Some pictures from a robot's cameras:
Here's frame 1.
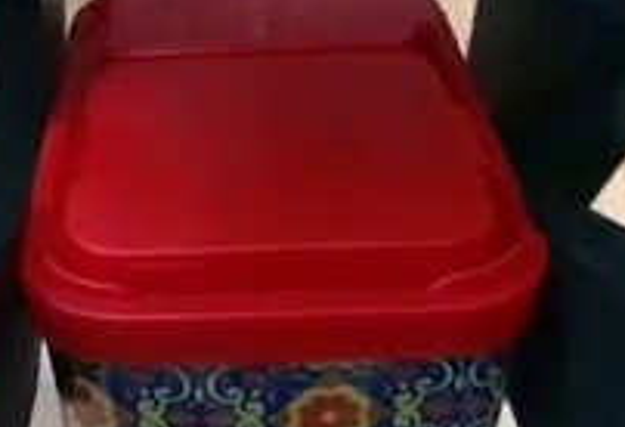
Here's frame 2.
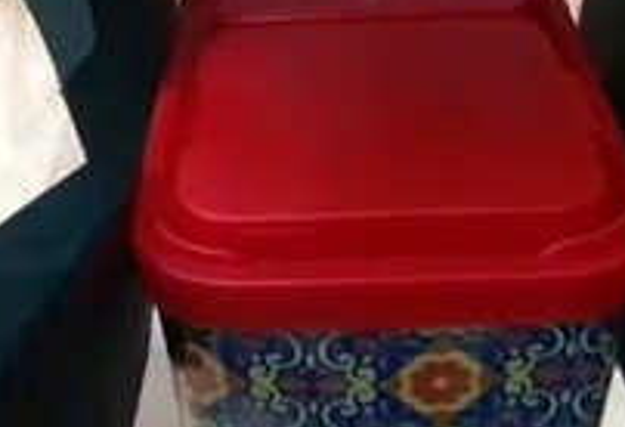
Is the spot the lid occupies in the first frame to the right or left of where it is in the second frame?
left
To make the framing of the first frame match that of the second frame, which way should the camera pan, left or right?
left
